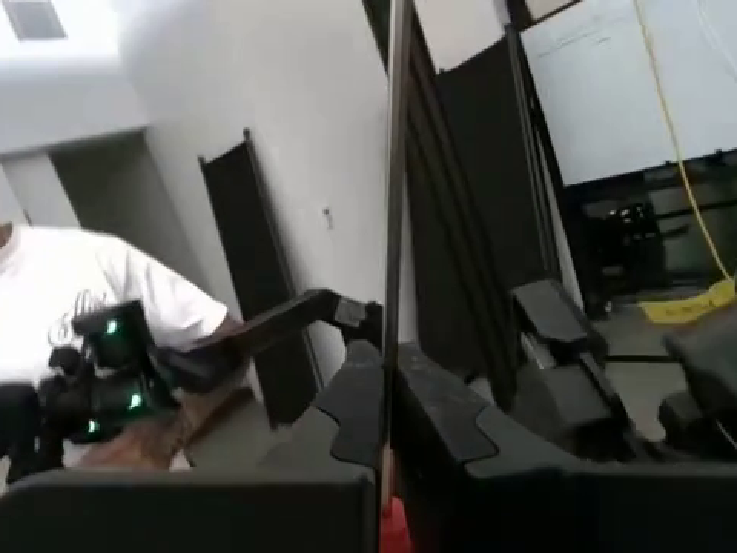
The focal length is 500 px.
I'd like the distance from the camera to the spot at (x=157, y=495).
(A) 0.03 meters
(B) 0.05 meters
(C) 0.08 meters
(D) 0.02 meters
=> A
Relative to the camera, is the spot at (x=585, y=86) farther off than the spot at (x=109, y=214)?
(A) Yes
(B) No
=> B
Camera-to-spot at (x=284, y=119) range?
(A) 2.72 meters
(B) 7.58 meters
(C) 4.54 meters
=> A
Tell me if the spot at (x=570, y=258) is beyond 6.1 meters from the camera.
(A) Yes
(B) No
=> B
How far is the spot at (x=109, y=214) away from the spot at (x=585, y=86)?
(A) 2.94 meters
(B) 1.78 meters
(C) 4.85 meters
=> A
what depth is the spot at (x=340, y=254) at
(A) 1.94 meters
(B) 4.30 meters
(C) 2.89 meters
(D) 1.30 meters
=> C
